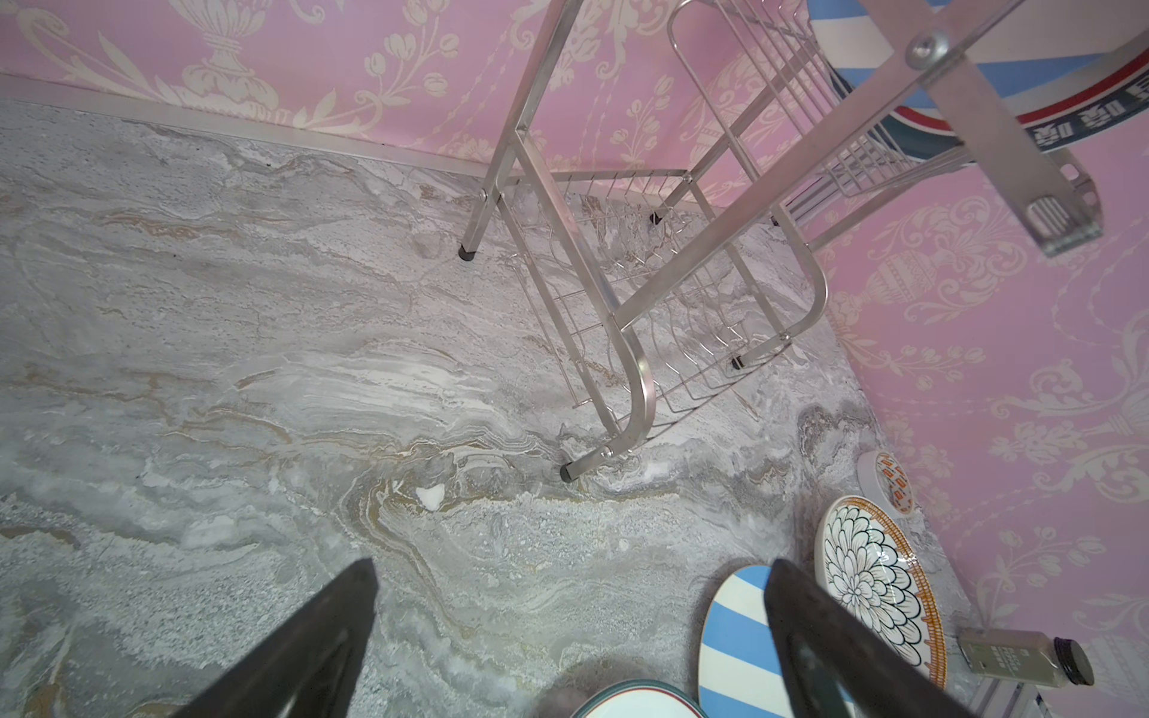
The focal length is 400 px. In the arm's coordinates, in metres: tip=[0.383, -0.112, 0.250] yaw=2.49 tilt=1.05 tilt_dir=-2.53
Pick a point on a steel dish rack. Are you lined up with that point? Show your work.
Steel dish rack: pixel (660, 357)
Where the gripper would land, going straight down: (404, 591)
Offset right in the picture: about 0.243 m
Offset up in the picture: about 0.222 m
Picture right, in the arm's axes = (cos(yaw), sin(yaw)) = (cos(2.49), sin(2.49)) = (-0.795, 0.606)
Picture up, in the arm's axes = (-sin(yaw), cos(yaw)) = (-0.606, -0.795)
Move = offset right * picture right + offset up * picture up = 0.243 * (-0.795, 0.606) + 0.222 * (-0.606, -0.795) = (-0.328, -0.029) m
Target = tip + move = (0.383, -0.112) + (-0.328, -0.029) = (0.055, -0.141) m
Length of the move = sqrt((-0.328)^2 + (-0.029)^2) = 0.329 m
Lined up (within 0.02 m)? 0.329 >= 0.02, so no
